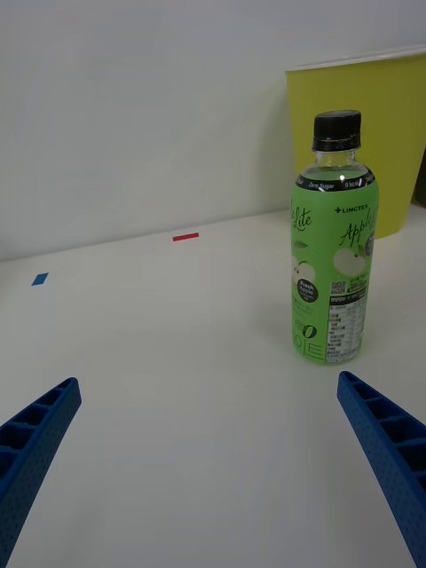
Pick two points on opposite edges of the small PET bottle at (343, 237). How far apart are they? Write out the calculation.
Real span ≈ 6.1 cm
Edges: (291, 237), (374, 237)
Apparent span = 374 − 291 = 83 px
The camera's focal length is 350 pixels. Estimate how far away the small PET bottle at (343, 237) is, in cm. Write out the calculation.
Distance = focal length × real span ÷ apparent span = 350 × 6.1 ÷ 83 = 25.7 cm
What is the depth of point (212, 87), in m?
0.533
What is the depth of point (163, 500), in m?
0.240
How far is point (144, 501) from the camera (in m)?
0.242
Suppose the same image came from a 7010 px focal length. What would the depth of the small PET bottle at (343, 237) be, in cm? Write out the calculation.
Distance = focal length × real span ÷ apparent span = 7010 × 6.1 ÷ 83 = 515.2 cm
